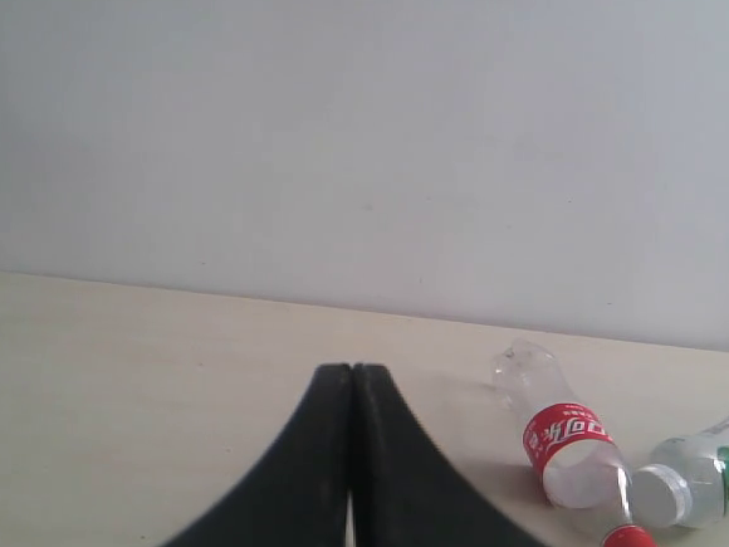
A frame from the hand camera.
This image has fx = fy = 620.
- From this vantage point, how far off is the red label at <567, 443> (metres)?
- 0.449 metres
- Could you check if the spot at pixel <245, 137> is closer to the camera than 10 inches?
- no
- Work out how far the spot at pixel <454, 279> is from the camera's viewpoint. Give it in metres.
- 0.731 metres
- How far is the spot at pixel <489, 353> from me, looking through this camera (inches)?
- 26.7 inches
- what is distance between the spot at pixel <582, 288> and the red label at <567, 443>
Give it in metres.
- 0.349 metres
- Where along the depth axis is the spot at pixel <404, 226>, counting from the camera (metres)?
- 0.694 metres
